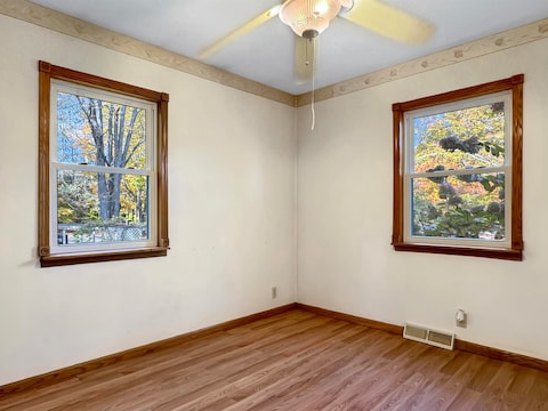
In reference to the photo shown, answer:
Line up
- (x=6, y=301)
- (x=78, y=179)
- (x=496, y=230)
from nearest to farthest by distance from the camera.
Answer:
(x=6, y=301)
(x=78, y=179)
(x=496, y=230)

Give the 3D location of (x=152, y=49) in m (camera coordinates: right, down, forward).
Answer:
(-1.03, -1.32, 2.93)

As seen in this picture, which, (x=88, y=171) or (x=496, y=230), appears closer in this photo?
(x=88, y=171)

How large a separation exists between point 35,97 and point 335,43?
2.33 m

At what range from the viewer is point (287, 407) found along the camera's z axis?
2.15 meters

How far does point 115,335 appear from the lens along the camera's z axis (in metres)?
2.68

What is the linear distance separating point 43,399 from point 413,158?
3.52 metres

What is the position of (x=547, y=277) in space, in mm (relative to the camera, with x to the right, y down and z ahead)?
(1993, 532, 2798)

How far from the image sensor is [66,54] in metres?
2.43

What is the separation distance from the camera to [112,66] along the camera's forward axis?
2.68m

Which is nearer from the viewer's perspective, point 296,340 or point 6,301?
point 6,301

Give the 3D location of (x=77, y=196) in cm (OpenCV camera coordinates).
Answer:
(-148, -6, 254)

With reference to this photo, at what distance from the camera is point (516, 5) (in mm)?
2570

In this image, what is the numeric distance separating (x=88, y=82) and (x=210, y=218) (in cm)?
156

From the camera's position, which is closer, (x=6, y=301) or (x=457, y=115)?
(x=6, y=301)

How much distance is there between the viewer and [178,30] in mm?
2692

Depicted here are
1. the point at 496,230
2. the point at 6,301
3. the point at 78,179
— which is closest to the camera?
the point at 6,301

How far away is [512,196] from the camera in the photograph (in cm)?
294

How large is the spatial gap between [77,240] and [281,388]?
1808 mm

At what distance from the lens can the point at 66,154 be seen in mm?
2489

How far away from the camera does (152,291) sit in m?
2.93

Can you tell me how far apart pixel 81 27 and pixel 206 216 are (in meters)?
1.82

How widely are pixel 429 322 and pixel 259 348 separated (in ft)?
5.10
